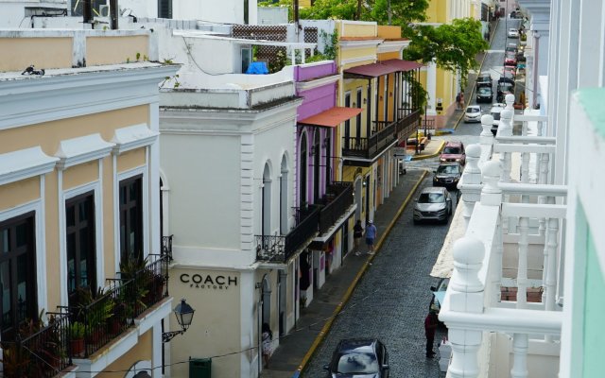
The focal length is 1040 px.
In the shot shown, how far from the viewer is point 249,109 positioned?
22562 millimetres

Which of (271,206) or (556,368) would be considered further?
(271,206)

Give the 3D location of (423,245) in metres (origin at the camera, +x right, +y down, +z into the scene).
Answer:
(4.32, 2.00, 36.88)

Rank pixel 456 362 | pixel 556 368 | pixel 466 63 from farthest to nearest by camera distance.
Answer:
pixel 466 63 > pixel 556 368 > pixel 456 362

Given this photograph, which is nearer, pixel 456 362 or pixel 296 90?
pixel 456 362

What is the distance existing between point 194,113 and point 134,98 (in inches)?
272

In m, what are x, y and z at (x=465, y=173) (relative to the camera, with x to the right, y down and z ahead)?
(1.36, -0.13, 8.66)

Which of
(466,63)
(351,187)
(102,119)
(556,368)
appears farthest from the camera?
(466,63)

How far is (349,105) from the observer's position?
35.5 meters

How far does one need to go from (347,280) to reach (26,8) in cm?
1294

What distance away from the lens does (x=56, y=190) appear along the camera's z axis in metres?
13.5

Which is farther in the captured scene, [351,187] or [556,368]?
[351,187]

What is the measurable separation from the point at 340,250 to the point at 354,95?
561 centimetres

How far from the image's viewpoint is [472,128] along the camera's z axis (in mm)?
65312

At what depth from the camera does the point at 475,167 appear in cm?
848

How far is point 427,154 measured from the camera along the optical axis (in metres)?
56.0

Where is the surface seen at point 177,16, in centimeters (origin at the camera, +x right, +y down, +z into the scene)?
(-502, -692, 4159)

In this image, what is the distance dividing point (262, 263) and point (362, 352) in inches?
131

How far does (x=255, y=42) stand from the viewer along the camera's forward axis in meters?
26.2

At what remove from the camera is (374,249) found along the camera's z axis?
119ft

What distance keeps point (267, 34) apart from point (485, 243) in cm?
2708

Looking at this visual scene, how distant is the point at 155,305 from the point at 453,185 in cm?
3061

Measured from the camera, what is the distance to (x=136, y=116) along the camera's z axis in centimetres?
1602
